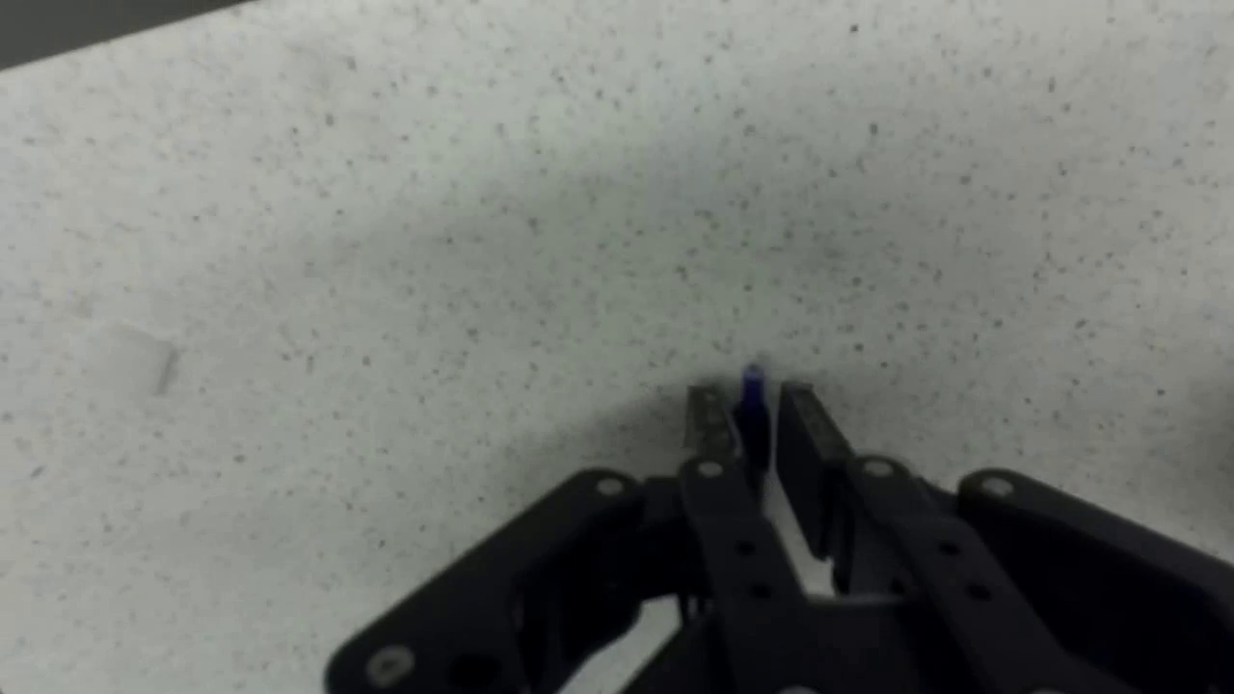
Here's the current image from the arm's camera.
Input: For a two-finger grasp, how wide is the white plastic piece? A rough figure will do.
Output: 2 cm.
